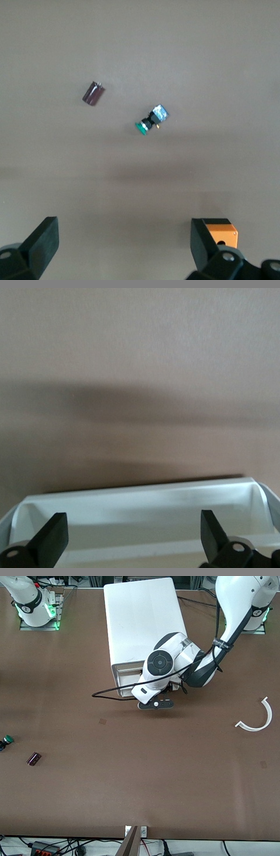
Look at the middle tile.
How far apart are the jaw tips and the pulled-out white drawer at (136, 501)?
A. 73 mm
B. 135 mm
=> A.
